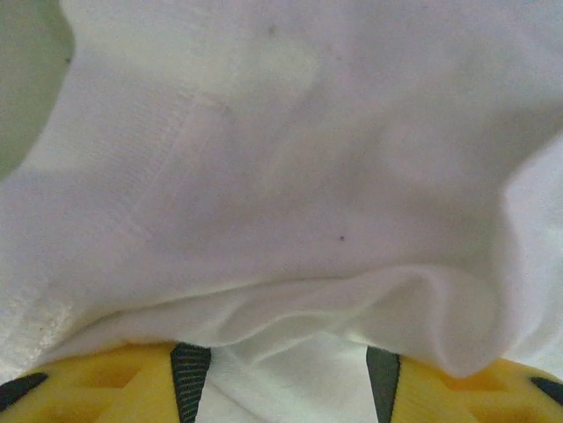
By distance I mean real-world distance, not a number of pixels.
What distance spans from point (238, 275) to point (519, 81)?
0.083 meters

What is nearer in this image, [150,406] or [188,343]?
[150,406]

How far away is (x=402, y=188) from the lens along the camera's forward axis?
0.284 feet

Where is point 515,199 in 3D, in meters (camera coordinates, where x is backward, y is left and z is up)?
(-0.089, -0.061, 0.003)

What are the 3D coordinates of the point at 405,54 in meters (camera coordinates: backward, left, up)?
(-0.076, -0.028, 0.035)

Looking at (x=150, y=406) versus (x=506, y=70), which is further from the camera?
(x=506, y=70)

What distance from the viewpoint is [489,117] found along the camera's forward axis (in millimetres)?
88

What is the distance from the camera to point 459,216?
0.090 m

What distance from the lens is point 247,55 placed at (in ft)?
0.228

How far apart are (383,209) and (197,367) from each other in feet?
0.207

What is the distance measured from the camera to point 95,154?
71 mm

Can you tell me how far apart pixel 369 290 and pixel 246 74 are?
0.058 metres

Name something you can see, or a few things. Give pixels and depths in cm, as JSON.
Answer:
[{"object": "white cloth", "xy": [290, 176], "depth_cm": 8.2}]

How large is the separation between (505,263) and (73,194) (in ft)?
0.349

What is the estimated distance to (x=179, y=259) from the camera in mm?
80

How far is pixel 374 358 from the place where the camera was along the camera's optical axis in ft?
0.296

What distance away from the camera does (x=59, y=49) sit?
0.062m

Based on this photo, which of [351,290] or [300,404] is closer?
[351,290]
